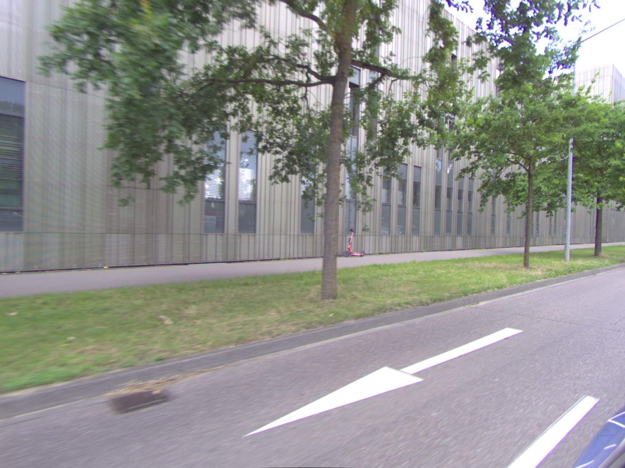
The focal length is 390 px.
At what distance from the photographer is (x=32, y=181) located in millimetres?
9826

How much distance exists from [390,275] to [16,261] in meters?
9.83

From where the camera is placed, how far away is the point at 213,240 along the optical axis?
43.4ft

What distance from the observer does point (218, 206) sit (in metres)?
13.4

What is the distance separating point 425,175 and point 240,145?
11900 mm

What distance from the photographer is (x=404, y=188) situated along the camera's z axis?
67.6ft

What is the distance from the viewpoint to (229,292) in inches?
330

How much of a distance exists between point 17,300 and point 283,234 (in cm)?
945

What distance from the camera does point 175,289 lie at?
330 inches

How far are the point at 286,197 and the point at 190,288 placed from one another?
738cm

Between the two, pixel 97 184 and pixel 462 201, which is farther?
pixel 462 201

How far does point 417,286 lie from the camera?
905 cm

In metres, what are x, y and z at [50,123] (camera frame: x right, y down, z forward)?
(-6.86, -2.79, 10.07)

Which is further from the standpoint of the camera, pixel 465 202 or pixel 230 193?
pixel 465 202

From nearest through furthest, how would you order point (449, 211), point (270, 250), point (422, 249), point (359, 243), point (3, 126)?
1. point (3, 126)
2. point (270, 250)
3. point (359, 243)
4. point (422, 249)
5. point (449, 211)

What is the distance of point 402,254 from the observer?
1923cm

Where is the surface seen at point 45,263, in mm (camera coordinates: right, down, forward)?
(-6965, 733, 10083)

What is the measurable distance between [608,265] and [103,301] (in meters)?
18.4

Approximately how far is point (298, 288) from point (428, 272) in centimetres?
481

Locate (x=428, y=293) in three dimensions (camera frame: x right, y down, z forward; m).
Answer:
(2.44, 1.21, 8.19)

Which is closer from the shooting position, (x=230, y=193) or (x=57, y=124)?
(x=57, y=124)

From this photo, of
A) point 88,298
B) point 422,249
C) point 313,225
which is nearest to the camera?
point 88,298

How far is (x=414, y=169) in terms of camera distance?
68.2 ft
